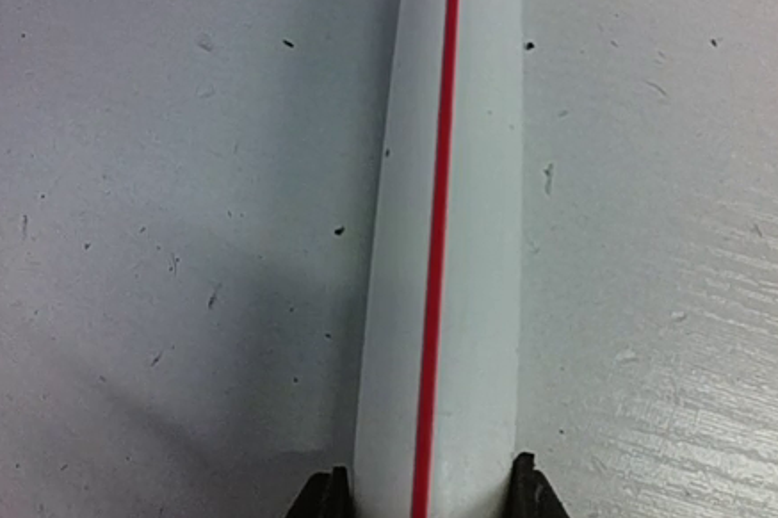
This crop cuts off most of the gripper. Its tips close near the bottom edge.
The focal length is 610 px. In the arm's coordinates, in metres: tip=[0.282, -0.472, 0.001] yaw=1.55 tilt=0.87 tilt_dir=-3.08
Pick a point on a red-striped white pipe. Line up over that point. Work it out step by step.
Red-striped white pipe: pixel (435, 445)
Where the gripper would land: (431, 493)
Gap right in the image ~ 0.001 m
Gap up in the image ~ 0.008 m
Image right, in the arm's axes = (cos(yaw), sin(yaw)) = (cos(1.55), sin(1.55)) = (0.021, 1.000)
Image up, in the arm's axes = (-sin(yaw), cos(yaw)) = (-1.000, 0.021)
Move = gap right * image right + gap up * image up = 0.001 * (0.021, 1.000) + 0.008 * (-1.000, 0.021) = (-0.008, 0.001) m
Target = tip + move = (0.282, -0.472) + (-0.008, 0.001) = (0.274, -0.471) m
Length of the move = sqrt((-0.008)**2 + 0.001**2) = 0.008 m
Lined up before moving (within 0.02 m)? 0.008 < 0.02, so yes
